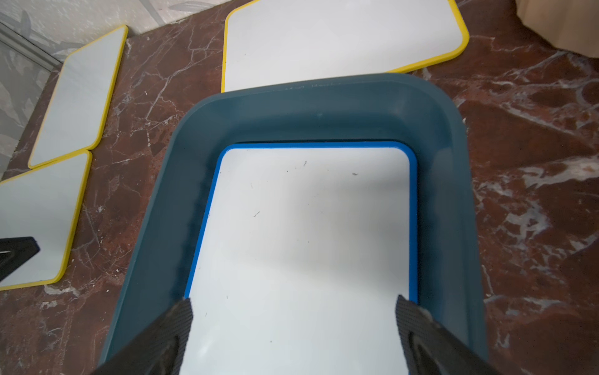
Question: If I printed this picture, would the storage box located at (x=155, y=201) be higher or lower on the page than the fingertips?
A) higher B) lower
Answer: A

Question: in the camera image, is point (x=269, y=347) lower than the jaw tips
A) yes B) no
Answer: A

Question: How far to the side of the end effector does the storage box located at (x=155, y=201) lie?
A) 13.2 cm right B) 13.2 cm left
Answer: B

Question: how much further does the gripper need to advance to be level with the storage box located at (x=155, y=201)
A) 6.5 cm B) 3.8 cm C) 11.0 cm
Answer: C

